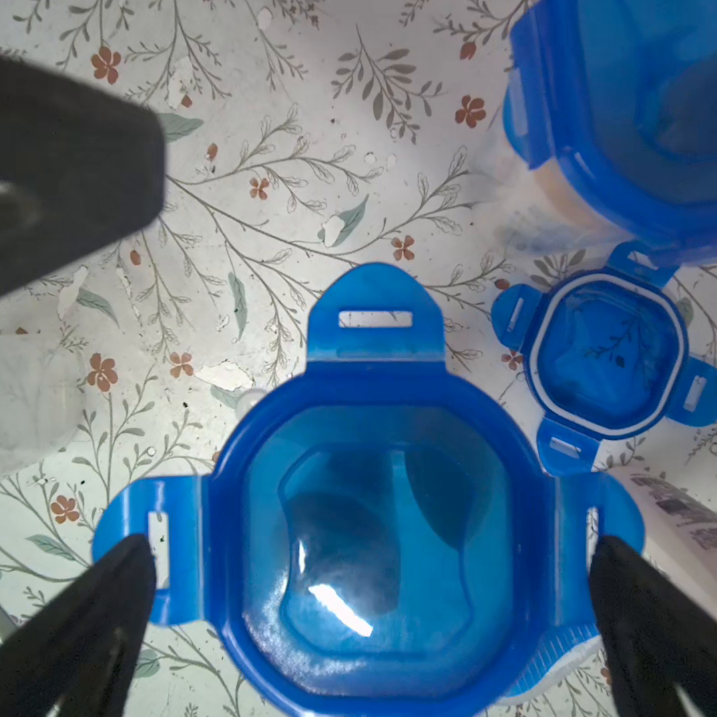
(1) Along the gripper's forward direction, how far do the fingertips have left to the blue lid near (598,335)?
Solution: Approx. 152 mm
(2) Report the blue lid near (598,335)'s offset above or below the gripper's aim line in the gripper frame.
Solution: Down: 34 mm
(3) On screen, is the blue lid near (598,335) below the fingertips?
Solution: No
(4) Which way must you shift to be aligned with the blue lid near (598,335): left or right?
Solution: Right
